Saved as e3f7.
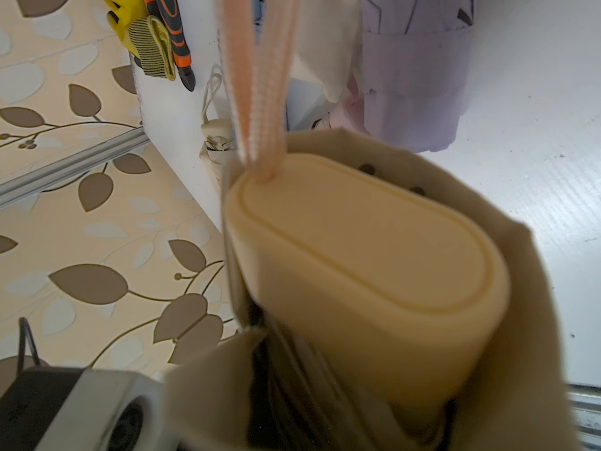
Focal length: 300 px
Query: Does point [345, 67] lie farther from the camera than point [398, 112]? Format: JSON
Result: {"result": true}
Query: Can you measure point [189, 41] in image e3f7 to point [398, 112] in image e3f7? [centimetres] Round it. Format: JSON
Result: {"result_cm": 34}
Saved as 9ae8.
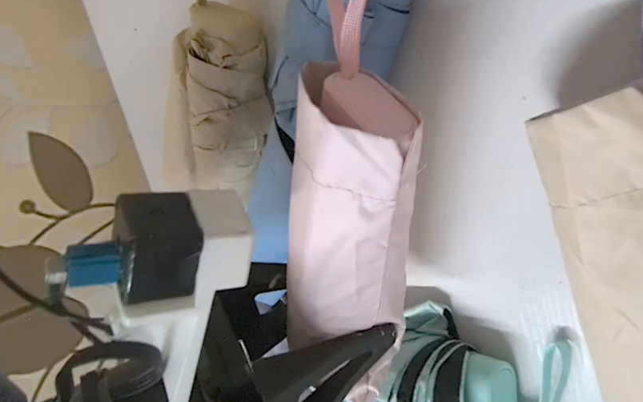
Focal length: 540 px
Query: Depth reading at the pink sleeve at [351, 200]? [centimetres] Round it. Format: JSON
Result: {"result_cm": 24}
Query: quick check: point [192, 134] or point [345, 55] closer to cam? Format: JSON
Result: {"result": "point [345, 55]"}
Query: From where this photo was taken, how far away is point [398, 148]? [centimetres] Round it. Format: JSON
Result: {"result_cm": 22}
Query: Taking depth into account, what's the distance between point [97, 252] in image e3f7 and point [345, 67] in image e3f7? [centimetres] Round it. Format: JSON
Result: {"result_cm": 80}
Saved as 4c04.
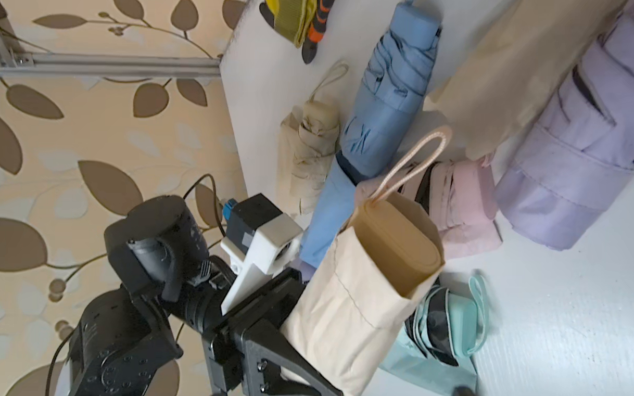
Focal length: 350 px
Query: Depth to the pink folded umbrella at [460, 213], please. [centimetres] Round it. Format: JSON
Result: {"result_cm": 31}
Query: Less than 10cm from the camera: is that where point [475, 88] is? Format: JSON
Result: {"result": false}
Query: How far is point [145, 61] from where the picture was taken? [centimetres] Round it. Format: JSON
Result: {"result_cm": 85}
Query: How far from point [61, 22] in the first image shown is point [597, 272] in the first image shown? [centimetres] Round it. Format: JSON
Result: {"result_cm": 76}
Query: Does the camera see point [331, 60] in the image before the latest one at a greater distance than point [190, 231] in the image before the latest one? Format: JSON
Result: {"result": true}
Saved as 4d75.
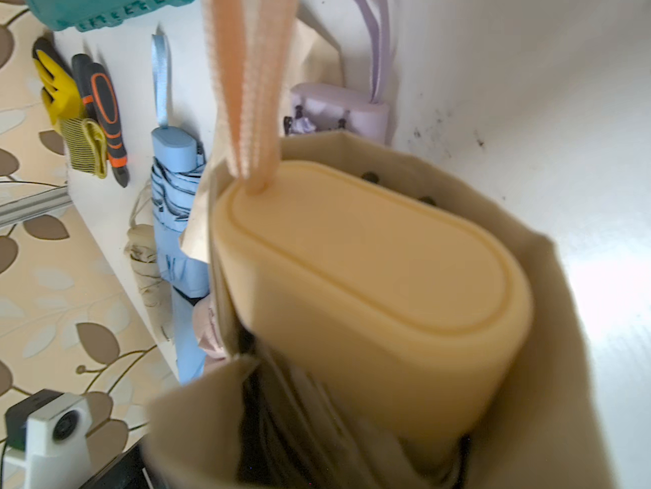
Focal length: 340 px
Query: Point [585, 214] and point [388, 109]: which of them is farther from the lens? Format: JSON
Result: {"result": "point [388, 109]"}
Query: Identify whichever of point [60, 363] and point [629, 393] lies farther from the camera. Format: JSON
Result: {"result": "point [60, 363]"}
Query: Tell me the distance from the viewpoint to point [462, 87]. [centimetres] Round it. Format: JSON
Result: {"result_cm": 14}
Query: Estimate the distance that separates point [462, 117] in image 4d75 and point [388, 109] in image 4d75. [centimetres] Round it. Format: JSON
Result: {"result_cm": 4}
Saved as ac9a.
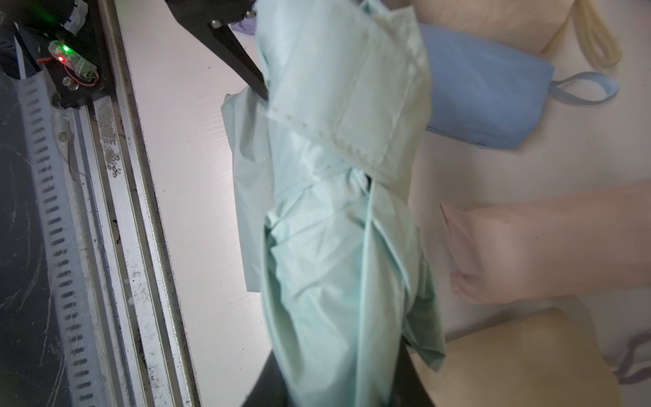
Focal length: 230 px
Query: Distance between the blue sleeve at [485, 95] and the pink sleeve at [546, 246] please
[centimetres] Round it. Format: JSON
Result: {"result_cm": 11}
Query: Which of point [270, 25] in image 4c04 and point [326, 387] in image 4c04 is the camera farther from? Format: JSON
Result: {"result": "point [270, 25] in image 4c04"}
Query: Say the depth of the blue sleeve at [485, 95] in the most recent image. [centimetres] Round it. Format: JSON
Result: {"result_cm": 18}
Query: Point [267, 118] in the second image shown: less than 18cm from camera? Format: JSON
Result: {"result": false}
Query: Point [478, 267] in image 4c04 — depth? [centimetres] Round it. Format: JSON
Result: {"result_cm": 33}
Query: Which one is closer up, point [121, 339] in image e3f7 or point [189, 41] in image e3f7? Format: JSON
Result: {"result": "point [189, 41] in image e3f7"}
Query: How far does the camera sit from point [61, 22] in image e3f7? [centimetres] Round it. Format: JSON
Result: {"result_cm": 52}
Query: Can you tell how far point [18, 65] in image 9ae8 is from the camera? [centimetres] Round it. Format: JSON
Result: {"result_cm": 81}
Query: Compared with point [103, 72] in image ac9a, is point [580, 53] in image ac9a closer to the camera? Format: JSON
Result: {"result": true}
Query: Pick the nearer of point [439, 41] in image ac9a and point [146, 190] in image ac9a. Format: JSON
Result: {"result": "point [439, 41] in image ac9a"}
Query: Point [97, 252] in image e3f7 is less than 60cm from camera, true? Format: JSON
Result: {"result": false}
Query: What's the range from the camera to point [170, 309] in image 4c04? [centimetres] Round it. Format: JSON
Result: {"result_cm": 33}
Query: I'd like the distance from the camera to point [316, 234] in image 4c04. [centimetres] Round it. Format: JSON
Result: {"result_cm": 49}
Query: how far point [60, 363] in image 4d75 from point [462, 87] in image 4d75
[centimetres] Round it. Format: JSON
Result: {"result_cm": 93}
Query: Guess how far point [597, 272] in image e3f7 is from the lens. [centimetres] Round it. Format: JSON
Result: {"result_cm": 18}
